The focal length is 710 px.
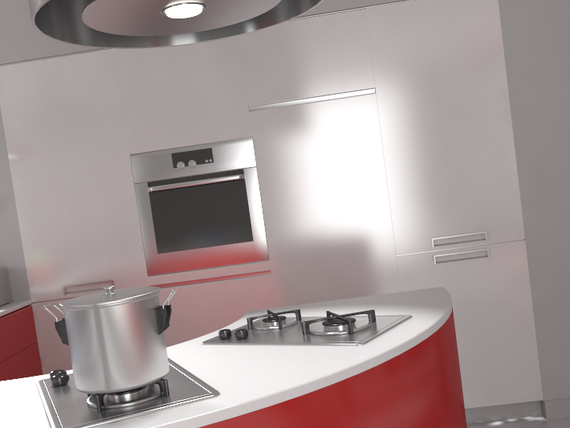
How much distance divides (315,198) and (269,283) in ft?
1.53

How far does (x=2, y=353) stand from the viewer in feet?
10.0

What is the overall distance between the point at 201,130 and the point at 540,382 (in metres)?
2.01

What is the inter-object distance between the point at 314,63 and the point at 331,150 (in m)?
0.41

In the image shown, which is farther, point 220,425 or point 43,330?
point 43,330

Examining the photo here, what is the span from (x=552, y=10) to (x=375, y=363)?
8.19ft

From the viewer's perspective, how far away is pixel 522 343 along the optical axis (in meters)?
3.40

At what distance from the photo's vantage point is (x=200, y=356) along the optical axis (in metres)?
1.65

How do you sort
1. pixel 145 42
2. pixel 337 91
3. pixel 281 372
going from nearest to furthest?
pixel 281 372 → pixel 145 42 → pixel 337 91

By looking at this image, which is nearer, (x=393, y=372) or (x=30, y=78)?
(x=393, y=372)

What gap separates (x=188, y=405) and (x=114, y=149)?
2.36m

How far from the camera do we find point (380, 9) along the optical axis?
11.0 ft

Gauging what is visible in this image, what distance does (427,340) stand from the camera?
1.63 meters

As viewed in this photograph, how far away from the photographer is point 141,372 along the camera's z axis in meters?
1.26

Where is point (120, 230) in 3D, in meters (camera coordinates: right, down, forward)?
(-0.80, 0.08, 3.43)

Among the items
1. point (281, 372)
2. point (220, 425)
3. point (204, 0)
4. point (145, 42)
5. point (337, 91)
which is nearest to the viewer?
point (220, 425)

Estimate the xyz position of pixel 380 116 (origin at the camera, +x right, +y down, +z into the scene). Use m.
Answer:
(0.45, -0.46, 3.38)

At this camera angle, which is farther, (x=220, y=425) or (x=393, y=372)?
(x=393, y=372)

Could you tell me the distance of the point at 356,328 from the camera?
1.67 metres

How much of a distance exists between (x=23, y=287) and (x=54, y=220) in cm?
37

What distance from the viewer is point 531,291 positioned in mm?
3393

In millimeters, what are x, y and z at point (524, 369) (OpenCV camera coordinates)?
(1134, 739, 3405)

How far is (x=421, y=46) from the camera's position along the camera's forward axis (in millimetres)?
3369
